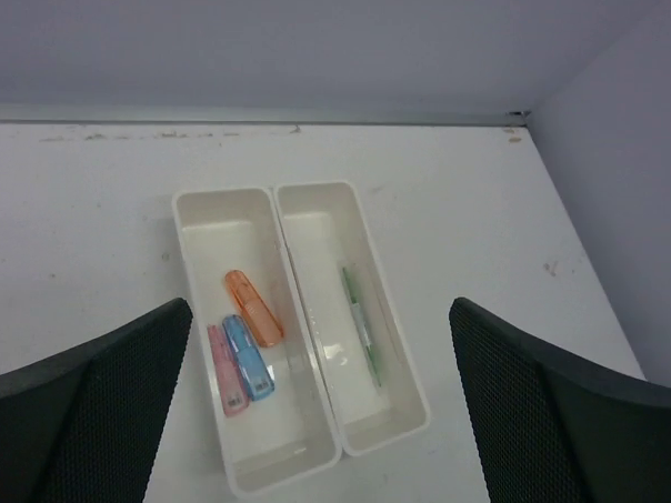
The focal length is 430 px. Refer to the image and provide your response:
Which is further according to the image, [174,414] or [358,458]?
[358,458]

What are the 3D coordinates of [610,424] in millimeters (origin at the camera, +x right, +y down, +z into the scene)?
(43, 27, 66)

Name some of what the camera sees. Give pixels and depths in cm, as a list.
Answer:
- green pen [362, 321]: 47.9 cm

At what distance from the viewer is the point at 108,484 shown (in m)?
0.094

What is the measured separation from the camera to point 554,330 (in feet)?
1.983

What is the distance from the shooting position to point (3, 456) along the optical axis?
0.220ft

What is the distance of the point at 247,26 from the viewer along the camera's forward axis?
0.440 m

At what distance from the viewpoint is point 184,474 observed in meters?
0.369

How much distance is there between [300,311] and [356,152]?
27.2cm

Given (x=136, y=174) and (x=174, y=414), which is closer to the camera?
(x=174, y=414)

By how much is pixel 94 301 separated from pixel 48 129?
0.192 metres

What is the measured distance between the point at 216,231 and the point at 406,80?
1.130ft

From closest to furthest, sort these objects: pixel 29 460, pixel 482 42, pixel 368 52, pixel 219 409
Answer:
pixel 29 460 → pixel 219 409 → pixel 368 52 → pixel 482 42

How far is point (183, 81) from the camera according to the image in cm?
48.3

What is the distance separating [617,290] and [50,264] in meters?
0.792

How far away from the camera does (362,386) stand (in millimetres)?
458

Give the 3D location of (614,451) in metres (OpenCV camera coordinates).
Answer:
(0.043, 0.031, 0.065)

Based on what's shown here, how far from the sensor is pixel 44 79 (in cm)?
42.7
